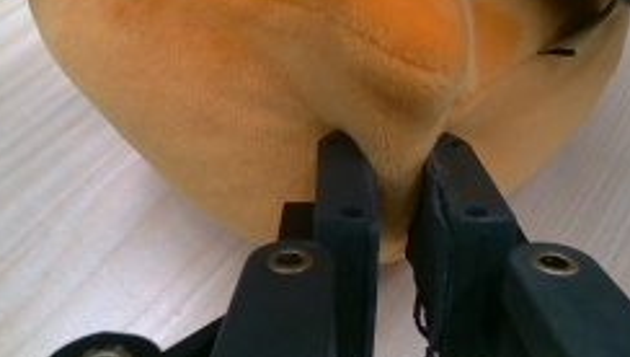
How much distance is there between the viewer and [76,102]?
7.80 inches

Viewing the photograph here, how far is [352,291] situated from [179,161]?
0.168 ft

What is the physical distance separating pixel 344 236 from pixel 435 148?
0.091 ft

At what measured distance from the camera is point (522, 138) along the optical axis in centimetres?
11.7

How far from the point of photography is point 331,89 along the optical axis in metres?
0.091

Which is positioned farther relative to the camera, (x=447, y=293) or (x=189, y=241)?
(x=189, y=241)

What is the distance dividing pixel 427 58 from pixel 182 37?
4.4 centimetres

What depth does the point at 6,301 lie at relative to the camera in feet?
0.519

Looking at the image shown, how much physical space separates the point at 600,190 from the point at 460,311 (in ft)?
0.387

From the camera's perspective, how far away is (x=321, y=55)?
0.088 m

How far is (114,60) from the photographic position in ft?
0.339

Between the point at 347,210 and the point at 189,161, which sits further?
the point at 189,161

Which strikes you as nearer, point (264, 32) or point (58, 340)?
point (264, 32)

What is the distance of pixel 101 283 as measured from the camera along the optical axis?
16.0 cm

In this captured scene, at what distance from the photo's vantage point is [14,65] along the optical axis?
20.8 cm

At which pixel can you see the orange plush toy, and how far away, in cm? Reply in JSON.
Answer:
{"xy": [285, 32], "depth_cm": 9.0}

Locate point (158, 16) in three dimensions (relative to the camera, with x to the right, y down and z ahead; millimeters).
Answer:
(-28, -29, 99)

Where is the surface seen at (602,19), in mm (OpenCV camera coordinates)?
(55, -30, 102)
